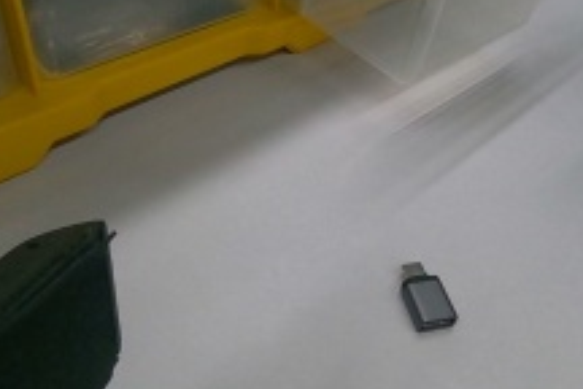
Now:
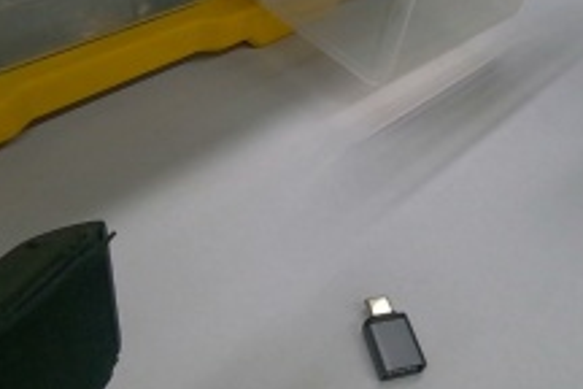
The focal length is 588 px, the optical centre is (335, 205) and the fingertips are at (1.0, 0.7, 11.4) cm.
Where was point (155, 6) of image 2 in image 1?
[206, 16]
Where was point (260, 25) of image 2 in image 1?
[298, 33]
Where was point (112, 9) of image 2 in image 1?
[169, 18]
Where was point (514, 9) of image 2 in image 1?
[523, 21]
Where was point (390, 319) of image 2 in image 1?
[425, 280]
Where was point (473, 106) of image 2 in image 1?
[489, 105]
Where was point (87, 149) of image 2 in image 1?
[151, 139]
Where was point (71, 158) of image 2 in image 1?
[138, 146]
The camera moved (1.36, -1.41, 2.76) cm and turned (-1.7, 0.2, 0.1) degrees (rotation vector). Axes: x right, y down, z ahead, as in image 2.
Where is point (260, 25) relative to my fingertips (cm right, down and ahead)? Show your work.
In image 1: (298, 33)
Lens distortion: small
Corrected for the turn = (298, 33) rotated by (1.7, -0.2, -0.1) degrees = (295, 14)
Shift in x = 295 - 260 = 35 px
Pixels from centre = 295 - 335 = -40 px
Depth = (focal length * move right - pixels from centre * move ahead) / shift = (588 * 1.36 - (-40) * 2.76) / 35 = (799.68 - (-110.4)) / 35 = 910.08 / 35 = 26.0 cm
Right of the camera = (x - centre x) * depth / focal length = (260 - 335) * 26.0 / 588 = -3.3 cm
Down from the camera = (y - centre y) * depth / focal length = (25 - 205) * 26.0 / 588 = -8.0 cm
Offset = (right, down, depth) - fingertips = (-3.3, -8.0, 26.0) - (1.0, 0.7, 11.4) = (-4.3, -8.7, 14.6) cm
Between the fingers? no
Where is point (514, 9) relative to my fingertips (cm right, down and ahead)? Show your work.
In image 1: (523, 21)
Lens distortion: small
Corrected for the turn = (523, 21) rotated by (1.7, -0.2, -0.1) degrees = (522, 2)
Shift in x = 522 - 514 = 8 px, too small to triangulate
Depth ~ 28.1 cm
Right of the camera = (x - centre x) * depth / focal length = (514 - 335) * 28.1 / 588 = 8.6 cm
Down from the camera = (y - centre y) * depth / focal length = (9 - 205) * 28.1 / 588 = -9.4 cm
Offset = (right, down, depth) - fingertips = (8.6, -9.4, 28.1) - (1.0, 0.7, 11.4) = (7.6, -10.1, 16.7) cm
Between the fingers? no
